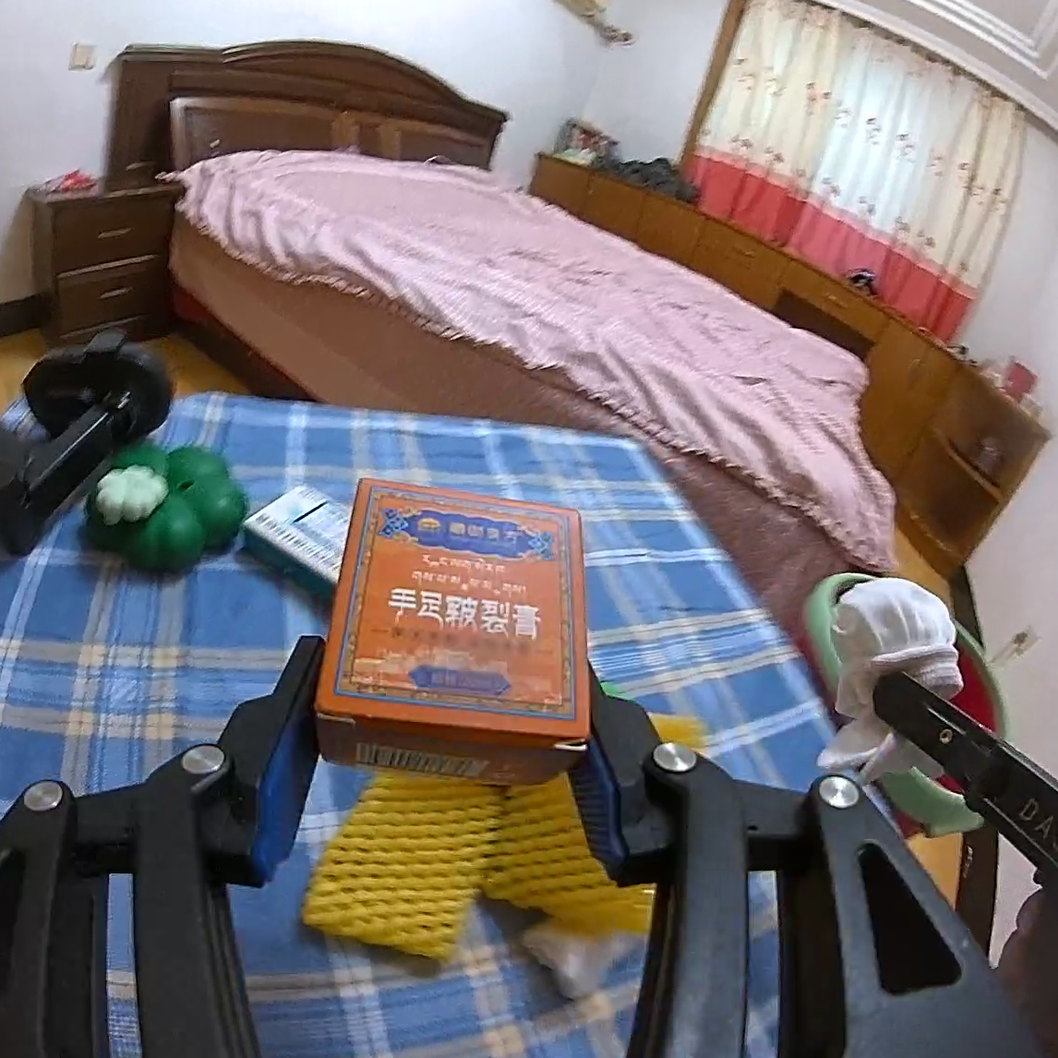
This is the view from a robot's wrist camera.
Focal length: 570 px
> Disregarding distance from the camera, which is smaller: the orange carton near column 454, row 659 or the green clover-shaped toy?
The orange carton
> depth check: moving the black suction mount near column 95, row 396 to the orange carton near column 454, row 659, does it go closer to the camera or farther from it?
Closer
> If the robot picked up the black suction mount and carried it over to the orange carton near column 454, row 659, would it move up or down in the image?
Down
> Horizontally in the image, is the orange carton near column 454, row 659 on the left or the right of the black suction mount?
Right
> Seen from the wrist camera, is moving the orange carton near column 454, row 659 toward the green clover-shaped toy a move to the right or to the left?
Left
